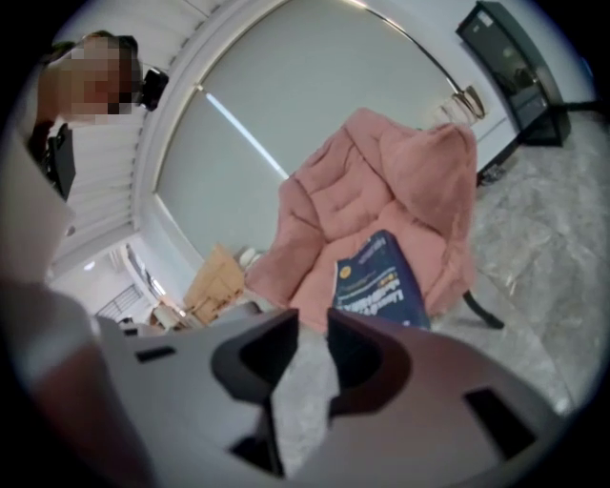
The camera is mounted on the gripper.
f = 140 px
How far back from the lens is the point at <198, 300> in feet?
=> About 5.8 feet
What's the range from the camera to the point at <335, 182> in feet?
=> About 2.2 feet
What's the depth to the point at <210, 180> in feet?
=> About 4.2 feet
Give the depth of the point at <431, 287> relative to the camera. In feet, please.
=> About 0.5 feet
